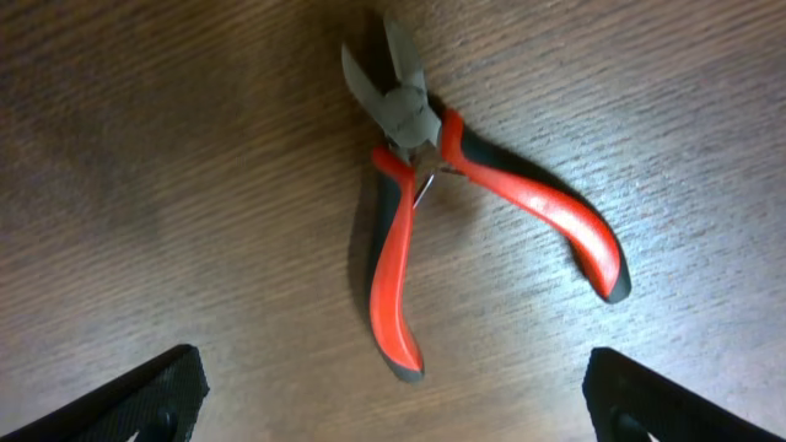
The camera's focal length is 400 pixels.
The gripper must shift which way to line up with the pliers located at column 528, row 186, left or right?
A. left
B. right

B

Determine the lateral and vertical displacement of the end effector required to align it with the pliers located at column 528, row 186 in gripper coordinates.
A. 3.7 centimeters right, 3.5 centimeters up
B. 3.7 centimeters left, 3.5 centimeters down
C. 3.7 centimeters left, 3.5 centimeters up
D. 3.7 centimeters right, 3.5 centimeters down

A

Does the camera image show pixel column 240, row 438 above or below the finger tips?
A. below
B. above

A

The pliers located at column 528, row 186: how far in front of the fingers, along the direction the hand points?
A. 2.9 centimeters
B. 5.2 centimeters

A

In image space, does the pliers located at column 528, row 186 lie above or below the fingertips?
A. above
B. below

A

